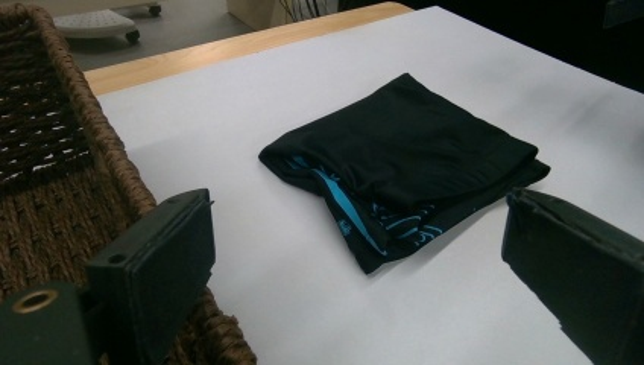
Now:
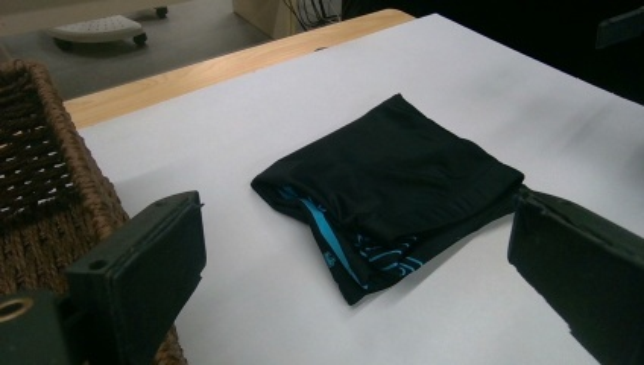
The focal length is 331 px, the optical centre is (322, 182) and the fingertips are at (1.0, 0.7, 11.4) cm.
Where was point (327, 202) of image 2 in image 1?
[340, 171]
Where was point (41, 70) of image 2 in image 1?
[45, 15]
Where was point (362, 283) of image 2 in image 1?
[381, 249]
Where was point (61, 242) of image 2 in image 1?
[58, 209]
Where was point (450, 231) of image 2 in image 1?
[467, 202]
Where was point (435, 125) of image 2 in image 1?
[445, 101]
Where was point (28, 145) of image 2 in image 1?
[25, 102]
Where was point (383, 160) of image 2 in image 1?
[395, 134]
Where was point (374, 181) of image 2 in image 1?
[387, 153]
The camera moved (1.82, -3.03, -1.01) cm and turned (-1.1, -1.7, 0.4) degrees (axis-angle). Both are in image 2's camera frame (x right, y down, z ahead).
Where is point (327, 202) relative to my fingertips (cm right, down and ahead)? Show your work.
Same point in image 1: (340, 171)
Lens distortion: small
Corrected for the turn = (340, 171) rotated by (1.1, 1.7, -0.4) degrees = (350, 164)
Shift in y = 164 - 202 = -38 px
Pixels from centre = 164 - 182 = -18 px
Depth = (focal length · move down - pixels from centre · move ahead) / shift = (331 · (-3.03) - (-18) · (-1.01)) / (-38) = (-1002.93 - 18.18) / (-38) = -1021.11 / (-38) = 26.9 cm
Right of the camera = (x - centre x) · depth / focal length = (327 - 322) · 26.9 / 331 = 0.4 cm
Down from the camera = (y - centre y) · depth / focal length = (202 - 182) · 26.9 / 331 = 1.6 cm
Offset = (right, down, depth) - fingertips = (0.4, 1.6, 26.9) - (1.0, 0.7, 11.4) = (-0.6, 0.9, 15.5) cm
Would the fingertips close on that exact spot? no
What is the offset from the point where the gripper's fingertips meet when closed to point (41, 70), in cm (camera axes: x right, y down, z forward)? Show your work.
Same point in image 1: (45, 15)
Lens distortion: small
Corrected for the turn = (45, 15) rotated by (1.1, 1.7, -0.4) degrees = (58, 13)
Shift in y = 13 - 70 = -57 px
Pixels from centre = 13 - 182 = -169 px
Depth = (focal length · move down - pixels from centre · move ahead) / shift = (331 · (-3.03) - (-169) · (-1.01)) / (-57) = (-1002.93 - 170.69) / (-57) = -1173.62 / (-57) = 20.6 cm
Right of the camera ≈ -17.7 cm
Down from the camera ≈ -7.0 cm
Offset = (right, down, depth) - fingertips = (-17.7, -7.0, 20.6) - (1.0, 0.7, 11.4) = (-18.7, -7.7, 9.2) cm
Would the fingertips close on that exact spot? no
